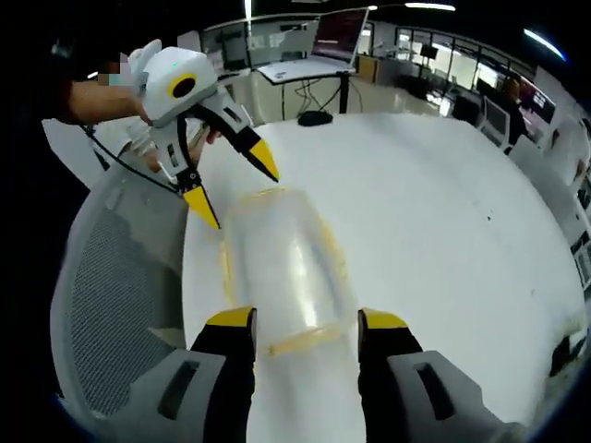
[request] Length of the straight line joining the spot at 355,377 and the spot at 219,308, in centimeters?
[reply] 18.7 cm
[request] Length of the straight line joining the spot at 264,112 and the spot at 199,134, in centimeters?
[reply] 154.7 cm
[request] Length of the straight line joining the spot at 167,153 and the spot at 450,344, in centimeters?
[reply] 40.1 cm
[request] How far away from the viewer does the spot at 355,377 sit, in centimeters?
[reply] 16.4 cm
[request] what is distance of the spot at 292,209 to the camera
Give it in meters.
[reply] 0.311 m
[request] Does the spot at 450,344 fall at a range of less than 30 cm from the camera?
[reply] yes
